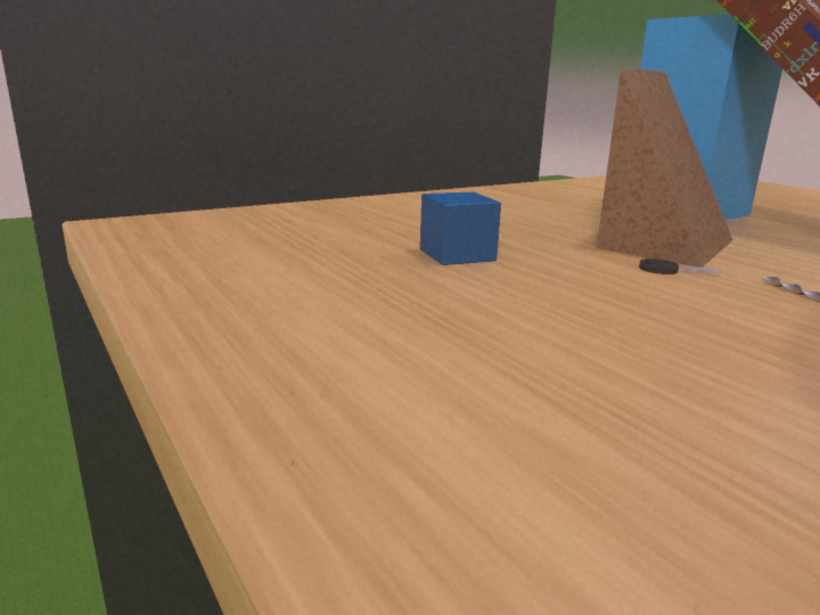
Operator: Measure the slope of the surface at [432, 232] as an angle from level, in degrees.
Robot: 90°
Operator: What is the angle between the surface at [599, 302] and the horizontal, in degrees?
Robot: 0°
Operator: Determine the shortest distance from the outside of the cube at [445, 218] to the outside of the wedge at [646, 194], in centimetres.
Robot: 7.4 cm
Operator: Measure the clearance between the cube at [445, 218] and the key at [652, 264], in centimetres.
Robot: 7.8 cm
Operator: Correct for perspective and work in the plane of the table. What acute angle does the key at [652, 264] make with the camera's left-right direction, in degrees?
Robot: 17°
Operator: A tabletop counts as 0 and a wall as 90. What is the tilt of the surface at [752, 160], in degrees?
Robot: 90°
